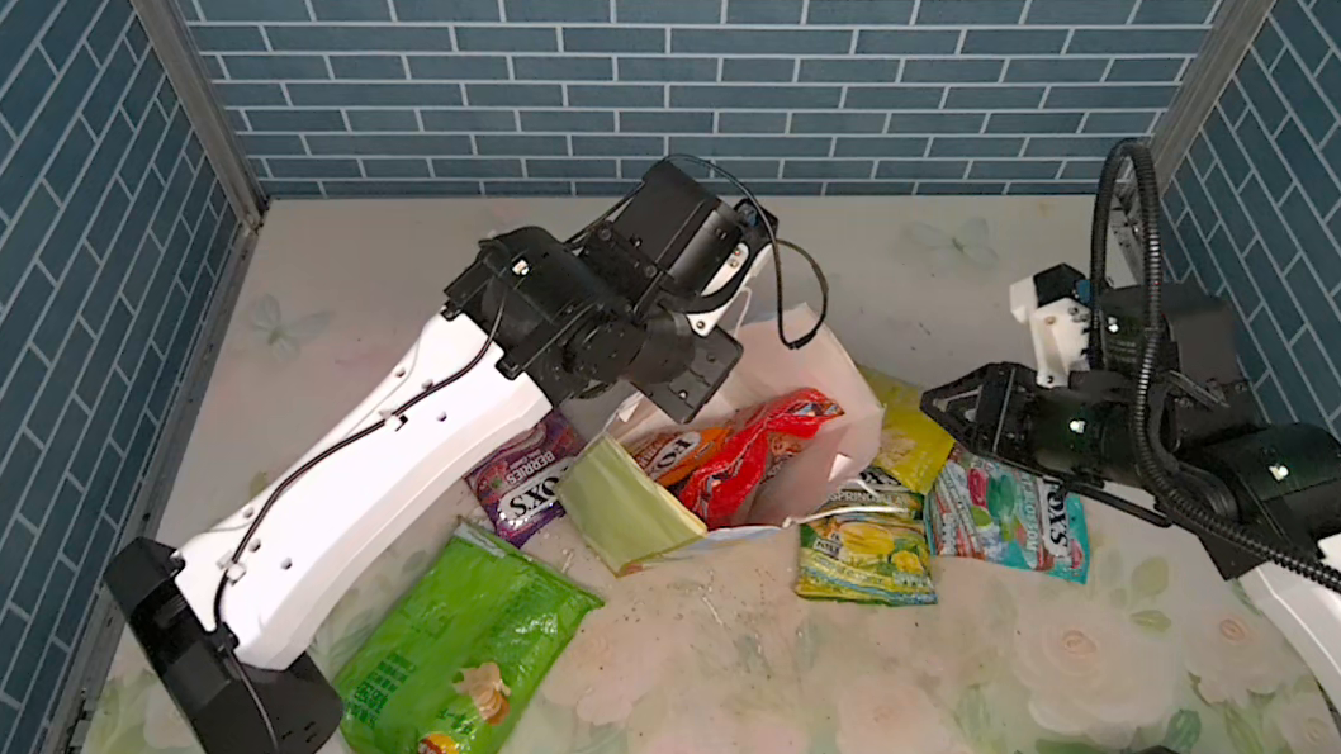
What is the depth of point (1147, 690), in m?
0.850
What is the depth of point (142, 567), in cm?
42.9
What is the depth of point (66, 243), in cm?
88.4
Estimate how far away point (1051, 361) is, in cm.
64.9
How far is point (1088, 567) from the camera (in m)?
0.919
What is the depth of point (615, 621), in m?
0.886
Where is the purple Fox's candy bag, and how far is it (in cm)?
(520, 488), 94.3 cm
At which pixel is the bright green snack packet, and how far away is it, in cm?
(463, 657), 82.5 cm
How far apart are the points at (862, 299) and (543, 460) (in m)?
0.435
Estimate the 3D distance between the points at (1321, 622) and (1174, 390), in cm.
12.9
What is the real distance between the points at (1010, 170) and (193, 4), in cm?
102.1
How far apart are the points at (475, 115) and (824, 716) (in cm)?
78.2
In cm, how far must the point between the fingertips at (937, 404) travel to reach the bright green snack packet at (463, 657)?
46.6
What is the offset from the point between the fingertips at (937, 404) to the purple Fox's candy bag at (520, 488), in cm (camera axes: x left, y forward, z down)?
35.8, 21.4, 11.2
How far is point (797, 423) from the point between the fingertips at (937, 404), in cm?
13.1
